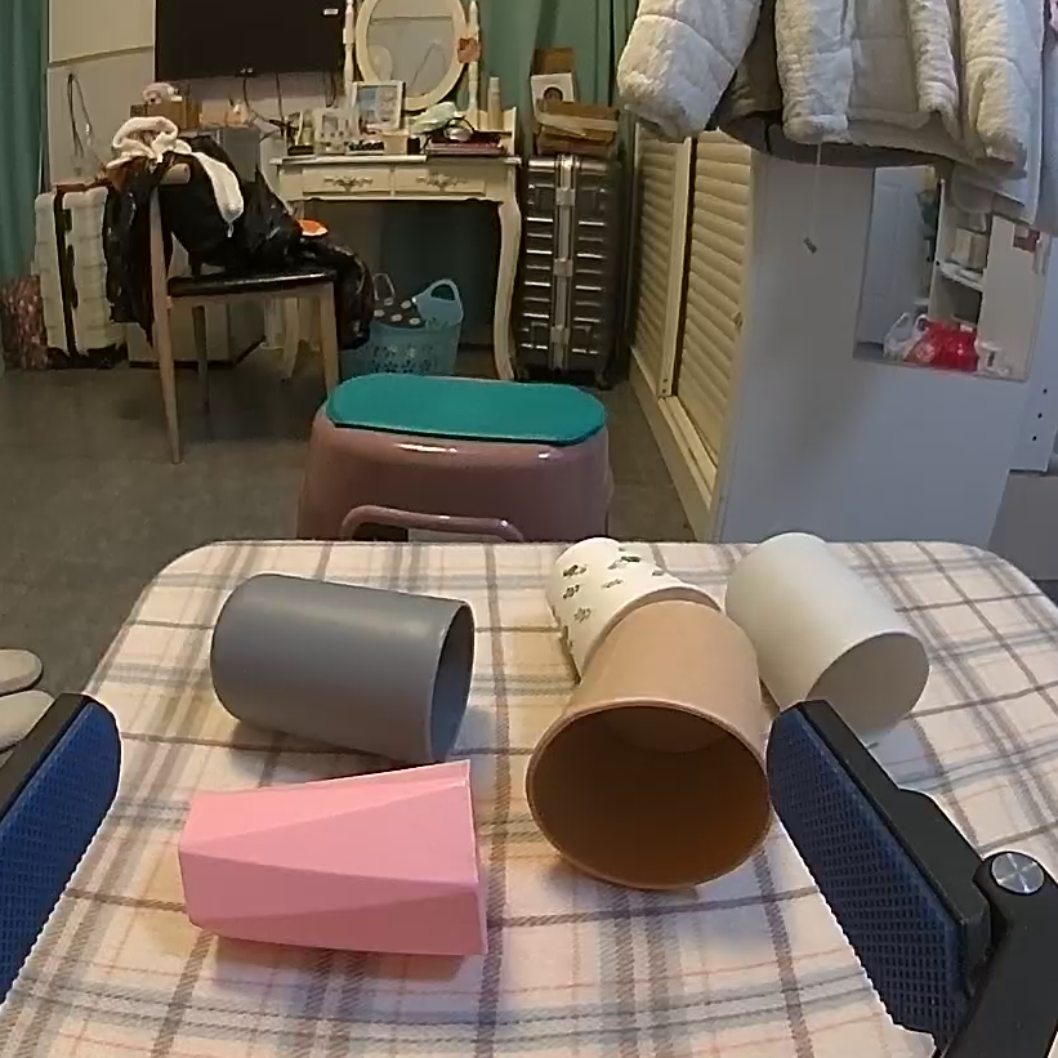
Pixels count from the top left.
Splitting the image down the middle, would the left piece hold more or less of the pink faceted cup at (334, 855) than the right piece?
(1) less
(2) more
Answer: (2)
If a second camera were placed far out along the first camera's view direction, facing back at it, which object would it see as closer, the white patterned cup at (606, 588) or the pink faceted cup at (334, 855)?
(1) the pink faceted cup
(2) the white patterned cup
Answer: (2)
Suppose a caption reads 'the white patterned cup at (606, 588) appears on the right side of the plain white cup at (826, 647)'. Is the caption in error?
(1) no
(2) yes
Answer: (2)
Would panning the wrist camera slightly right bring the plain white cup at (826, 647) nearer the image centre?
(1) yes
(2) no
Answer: (1)
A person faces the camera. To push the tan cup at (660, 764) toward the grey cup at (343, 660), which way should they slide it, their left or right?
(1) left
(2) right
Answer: (2)
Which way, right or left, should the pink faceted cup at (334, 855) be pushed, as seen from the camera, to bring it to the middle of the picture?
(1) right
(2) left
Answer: (1)
